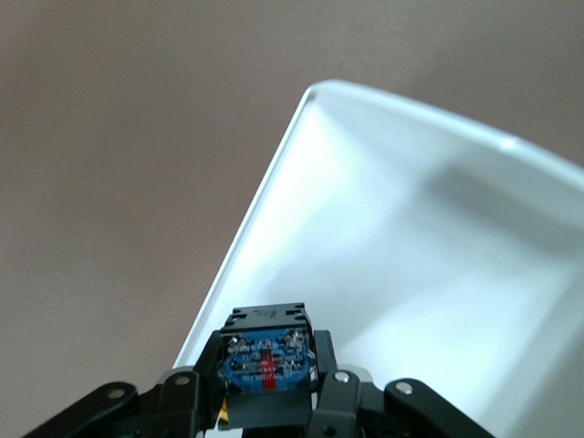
Relative to the camera, the spot at pixel (556, 336) sits at a depth of two hundred forty-two millimetres.
By my estimate, the spot at pixel (110, 298) is three hundred forty-two millimetres from the camera.
As the crow flies, the spot at pixel (56, 411) to the spot at pixel (262, 193) is three hundred nine millimetres.
